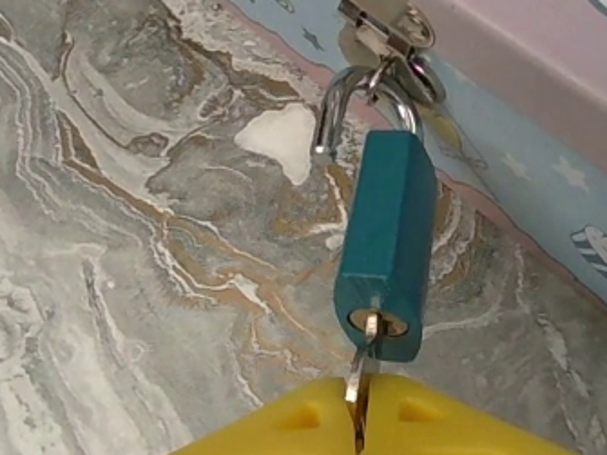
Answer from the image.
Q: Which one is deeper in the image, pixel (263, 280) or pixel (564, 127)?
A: pixel (263, 280)
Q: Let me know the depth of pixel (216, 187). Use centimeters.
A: approximately 16.9 centimeters
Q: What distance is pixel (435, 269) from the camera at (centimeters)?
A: approximately 15.3 centimeters
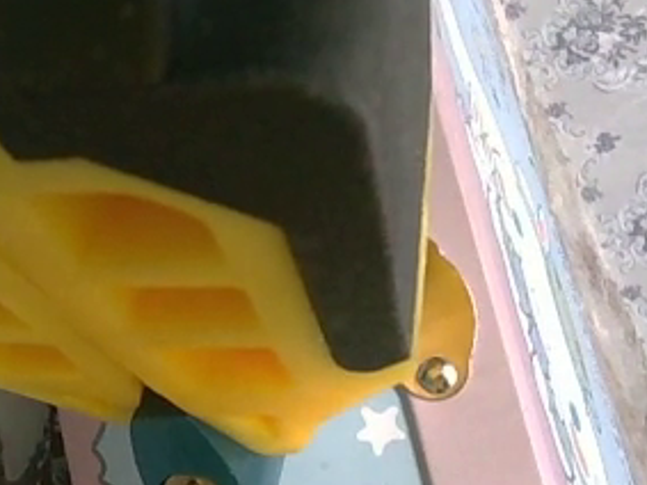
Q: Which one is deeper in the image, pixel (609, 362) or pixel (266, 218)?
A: pixel (609, 362)
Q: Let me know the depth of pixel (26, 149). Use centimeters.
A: approximately 4.5 centimeters
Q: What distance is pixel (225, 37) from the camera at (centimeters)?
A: approximately 4.1 centimeters
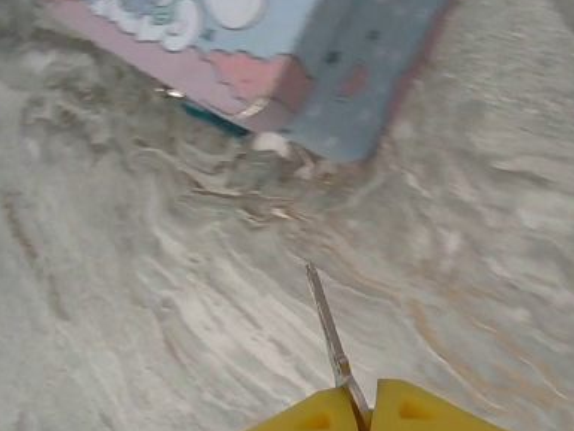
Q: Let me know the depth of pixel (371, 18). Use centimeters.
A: approximately 20.2 centimeters
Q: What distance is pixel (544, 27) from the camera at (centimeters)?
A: approximately 20.9 centimeters
